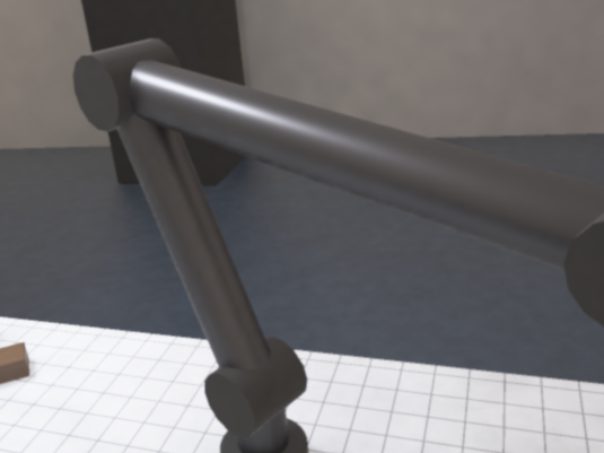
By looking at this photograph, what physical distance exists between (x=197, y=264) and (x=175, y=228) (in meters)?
0.036

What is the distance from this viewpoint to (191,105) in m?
0.494

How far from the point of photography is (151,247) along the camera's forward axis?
2.853 meters

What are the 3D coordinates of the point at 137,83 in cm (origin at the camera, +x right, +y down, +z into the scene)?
(-13.2, -11.5, 52.5)

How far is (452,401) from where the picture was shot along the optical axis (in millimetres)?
720

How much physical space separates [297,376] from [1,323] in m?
0.541

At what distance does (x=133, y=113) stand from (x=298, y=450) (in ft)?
1.107

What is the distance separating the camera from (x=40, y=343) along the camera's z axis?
873 millimetres

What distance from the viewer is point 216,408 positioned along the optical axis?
23.51 inches

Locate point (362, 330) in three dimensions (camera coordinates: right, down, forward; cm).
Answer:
(19.4, 33.3, 216.5)

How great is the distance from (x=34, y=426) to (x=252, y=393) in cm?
31.1

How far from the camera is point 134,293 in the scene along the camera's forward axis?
2495 millimetres

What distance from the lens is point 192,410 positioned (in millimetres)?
730

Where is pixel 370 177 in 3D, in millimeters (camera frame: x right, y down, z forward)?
(42, -30, 417)

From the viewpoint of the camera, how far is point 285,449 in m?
0.619

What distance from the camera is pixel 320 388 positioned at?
75.3cm

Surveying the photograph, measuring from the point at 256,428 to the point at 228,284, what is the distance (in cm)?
12.6
